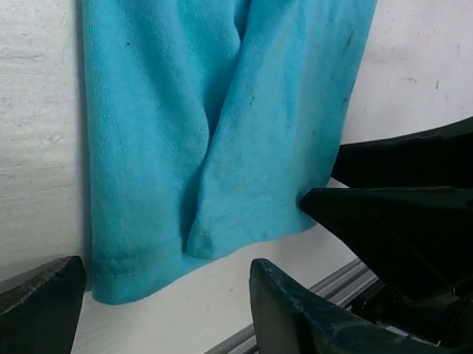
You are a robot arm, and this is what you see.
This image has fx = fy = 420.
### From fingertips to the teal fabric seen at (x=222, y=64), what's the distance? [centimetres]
8.0

